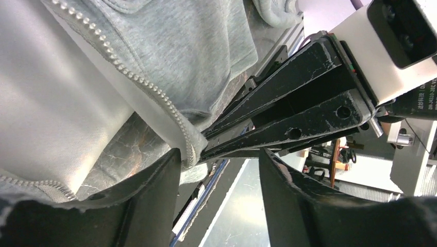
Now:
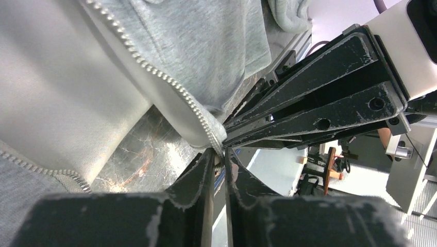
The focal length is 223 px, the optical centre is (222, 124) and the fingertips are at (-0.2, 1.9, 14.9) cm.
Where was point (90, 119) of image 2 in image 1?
[70, 131]
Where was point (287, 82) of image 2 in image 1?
[256, 89]
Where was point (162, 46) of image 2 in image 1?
[139, 55]
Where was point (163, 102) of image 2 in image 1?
[143, 111]
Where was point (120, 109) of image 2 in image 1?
[100, 119]
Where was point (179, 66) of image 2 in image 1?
[159, 72]
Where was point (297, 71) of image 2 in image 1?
[265, 78]
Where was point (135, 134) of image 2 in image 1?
[121, 140]
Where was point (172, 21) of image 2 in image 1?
[149, 30]
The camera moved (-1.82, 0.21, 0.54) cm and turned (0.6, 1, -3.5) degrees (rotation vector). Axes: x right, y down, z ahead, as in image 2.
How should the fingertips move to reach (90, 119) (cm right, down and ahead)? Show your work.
Match in image 1: (70, 131)
Lens distortion: small
Corrected for the turn = (70, 131) rotated by (-0.6, -1, 3.5) degrees = (64, 124)
Parallax in x = 64 - 90 = -26 px
Pixels from centre = 64 - 222 = -158 px
Depth = (focal length * move right - pixels from centre * move ahead) / parallax = (223 * (-1.82) - (-158) * 0.54) / (-26) = (-405.86 - (-85.32)) / (-26) = -320.54 / (-26) = 12.3 cm
Right of the camera = (x - centre x) * depth / focal length = (90 - 222) * 12.3 / 223 = -7.3 cm
Down from the camera = (y - centre y) * depth / focal length = (119 - 124) * 12.3 / 223 = -0.3 cm
From the fingertips = (right, down, depth) - fingertips = (-7.3, -0.3, 12.3) - (-0.2, 1.9, 14.9) = (-7.1, -2.2, -2.6) cm
Between the fingers? no
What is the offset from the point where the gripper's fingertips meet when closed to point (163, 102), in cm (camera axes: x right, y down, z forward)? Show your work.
Match in image 1: (143, 111)
Lens distortion: small
Corrected for the turn = (143, 111) rotated by (-0.6, -1, 3.5) degrees = (140, 108)
Parallax in x = 140 - 163 = -23 px
Pixels from centre = 140 - 222 = -82 px
Depth = (focal length * move right - pixels from centre * move ahead) / parallax = (223 * (-1.82) - (-82) * 0.54) / (-23) = (-405.86 - (-44.28)) / (-23) = -361.58 / (-23) = 15.7 cm
Right of the camera = (x - centre x) * depth / focal length = (163 - 222) * 15.7 / 223 = -4.2 cm
Down from the camera = (y - centre y) * depth / focal length = (102 - 124) * 15.7 / 223 = -1.5 cm
From the fingertips = (right, down, depth) - fingertips = (-4.2, -1.5, 15.7) - (-0.2, 1.9, 14.9) = (-4.0, -3.4, 0.8) cm
Between the fingers? no
